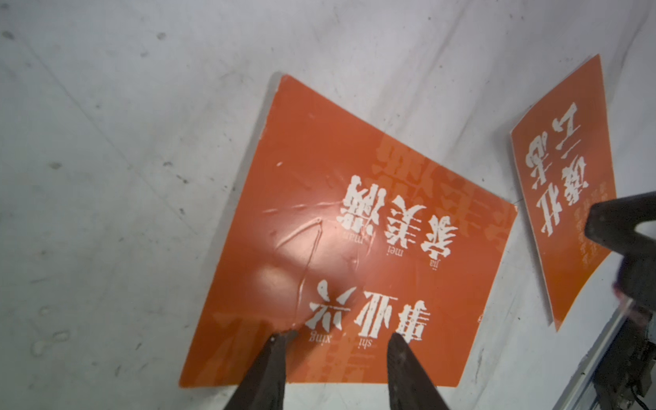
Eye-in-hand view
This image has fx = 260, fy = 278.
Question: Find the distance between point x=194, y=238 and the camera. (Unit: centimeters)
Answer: 8.3 centimeters

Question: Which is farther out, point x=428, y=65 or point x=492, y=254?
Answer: point x=492, y=254

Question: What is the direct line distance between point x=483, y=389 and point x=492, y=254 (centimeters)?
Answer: 8.1 centimeters

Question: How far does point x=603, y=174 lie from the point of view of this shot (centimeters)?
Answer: 18.8 centimeters

